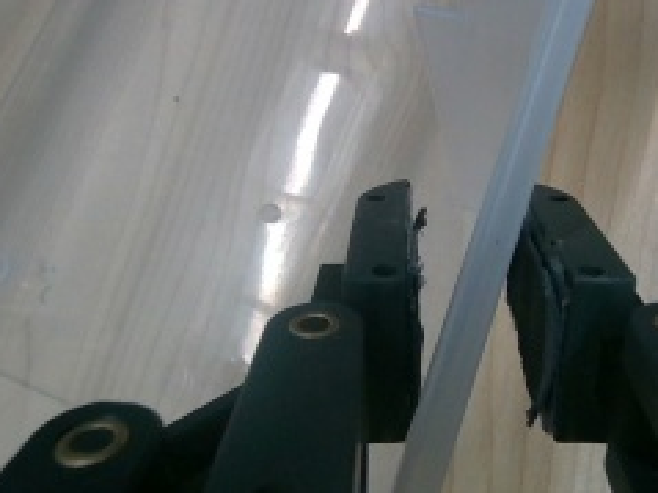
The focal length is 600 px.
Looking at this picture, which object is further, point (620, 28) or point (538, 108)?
point (620, 28)

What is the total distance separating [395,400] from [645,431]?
0.03 m

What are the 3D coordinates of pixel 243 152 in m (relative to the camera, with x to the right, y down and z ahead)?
(-0.025, -0.029, 0.190)

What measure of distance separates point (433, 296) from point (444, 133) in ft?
0.16

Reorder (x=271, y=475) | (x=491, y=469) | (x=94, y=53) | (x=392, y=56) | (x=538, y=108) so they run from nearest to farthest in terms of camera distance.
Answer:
(x=271, y=475), (x=538, y=108), (x=491, y=469), (x=392, y=56), (x=94, y=53)

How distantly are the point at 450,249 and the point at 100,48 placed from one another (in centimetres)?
13.8

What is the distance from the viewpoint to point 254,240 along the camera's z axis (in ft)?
0.60

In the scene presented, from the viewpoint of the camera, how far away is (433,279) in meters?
0.17

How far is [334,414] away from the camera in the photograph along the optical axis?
0.06m

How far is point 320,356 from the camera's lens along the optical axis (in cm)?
7.0

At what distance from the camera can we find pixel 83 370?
0.614ft

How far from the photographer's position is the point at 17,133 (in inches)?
8.43

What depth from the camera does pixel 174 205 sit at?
0.631 ft

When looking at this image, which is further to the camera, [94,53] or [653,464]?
[94,53]

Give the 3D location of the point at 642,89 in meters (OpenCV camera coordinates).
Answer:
(0.091, -0.046, 0.161)

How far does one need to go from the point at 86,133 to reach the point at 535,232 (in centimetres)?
16.4

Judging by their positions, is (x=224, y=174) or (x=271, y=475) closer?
(x=271, y=475)

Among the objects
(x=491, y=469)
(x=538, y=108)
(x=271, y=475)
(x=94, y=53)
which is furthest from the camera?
(x=94, y=53)

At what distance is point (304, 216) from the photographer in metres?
0.18

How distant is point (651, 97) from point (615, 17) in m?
0.03

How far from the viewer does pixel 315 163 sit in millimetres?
183

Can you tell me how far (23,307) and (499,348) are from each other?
144 millimetres

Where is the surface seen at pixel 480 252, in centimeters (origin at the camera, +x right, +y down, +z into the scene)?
(2.1, 0.1, 8.1)
